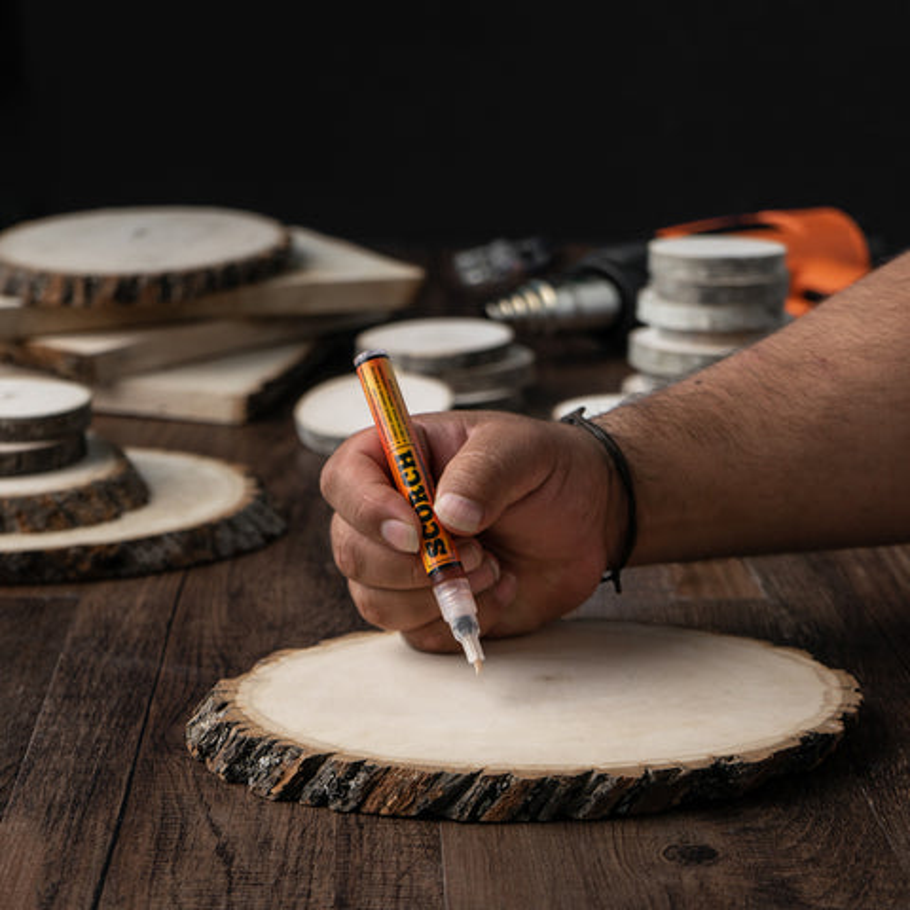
Input: Before I go further, how long is the orange marker pen at (419,499), in millimetres? Format: JSON
Output: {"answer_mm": 131}
Input: How far does the cut log round at (522,723) lie from the point of view of this shot, in millimetres? Format: JSON
Output: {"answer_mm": 813}
Input: which is bigger between the black braided bracelet at (624,482) and the cut log round at (522,723)
Format: JSON
Output: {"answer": "cut log round"}
Input: What's the depth to the orange marker pen at (419,499), in millimetres? Format: JSON
Output: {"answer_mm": 855}
